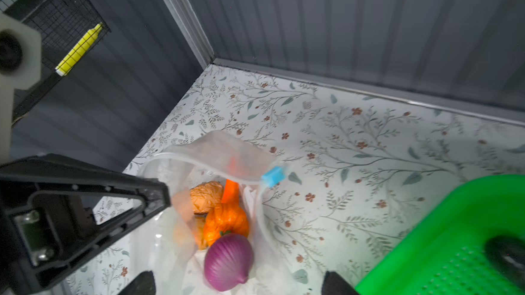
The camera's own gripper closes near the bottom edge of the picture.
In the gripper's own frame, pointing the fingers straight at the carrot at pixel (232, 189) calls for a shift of 0.9 centimetres left and 11.9 centimetres down.
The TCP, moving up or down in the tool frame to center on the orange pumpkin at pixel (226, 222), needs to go 12.9 centimetres down.
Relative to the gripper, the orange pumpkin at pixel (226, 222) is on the left.
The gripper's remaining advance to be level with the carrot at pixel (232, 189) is 26.2 centimetres.
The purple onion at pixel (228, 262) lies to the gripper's left.
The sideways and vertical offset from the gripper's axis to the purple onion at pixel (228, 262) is 1.1 centimetres left and 13.5 centimetres down.
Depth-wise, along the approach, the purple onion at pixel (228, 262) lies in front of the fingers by 12.3 centimetres.
